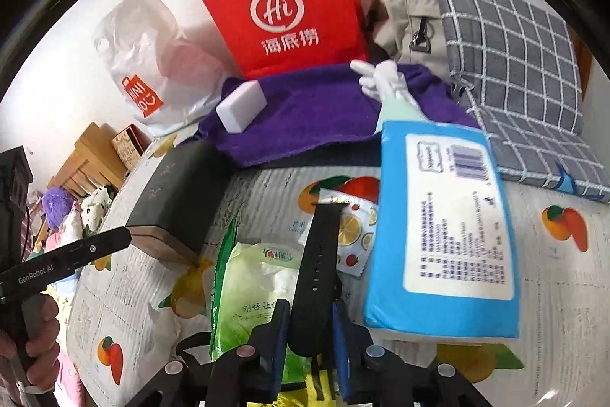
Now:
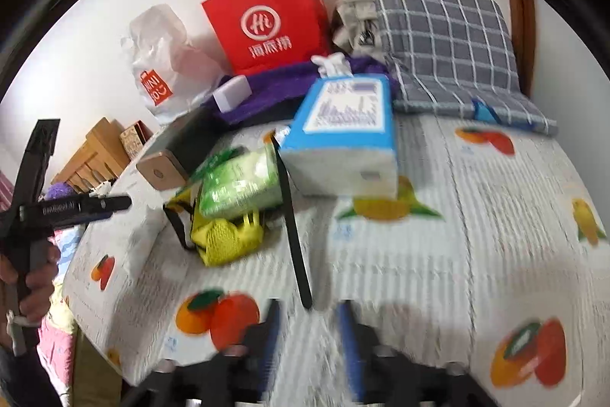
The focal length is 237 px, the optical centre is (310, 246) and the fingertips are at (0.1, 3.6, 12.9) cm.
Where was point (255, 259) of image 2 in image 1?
out of view
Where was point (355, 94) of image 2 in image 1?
[462, 182]
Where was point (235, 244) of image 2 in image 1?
out of view
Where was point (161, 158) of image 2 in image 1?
[153, 238]
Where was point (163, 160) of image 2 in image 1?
[156, 240]
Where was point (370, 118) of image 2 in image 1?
[497, 270]
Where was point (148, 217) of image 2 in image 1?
[154, 325]
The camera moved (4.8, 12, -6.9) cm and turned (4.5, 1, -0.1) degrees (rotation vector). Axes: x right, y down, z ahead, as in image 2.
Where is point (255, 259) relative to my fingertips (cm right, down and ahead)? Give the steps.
Match in image 1: out of view, so can't triangulate
Depth ≈ 18.9 cm
Right of the camera = (x - centre x) * depth / focal length = (255 - 310) * 18.9 / 237 = -4.4 cm
Down from the camera = (y - centre y) * depth / focal length = (259 - 246) * 18.9 / 237 = 1.0 cm
Offset = (right, down, depth) - fingertips = (-4.4, 1.0, 18.9) - (0.1, 3.6, 12.9) = (-4.5, -2.6, 6.0) cm
Between the fingers? no
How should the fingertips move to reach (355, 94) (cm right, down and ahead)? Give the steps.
Match in image 1: (462, 182)
Lens distortion: too large to triangulate
Depth ≈ 19.1 cm
Right of the camera ≈ 4.3 cm
Down from the camera ≈ -14.6 cm
Offset = (right, down, depth) - fingertips = (4.3, -14.6, 19.1) - (0.1, 3.6, 12.9) = (4.2, -18.2, 6.2) cm
Between the fingers? no
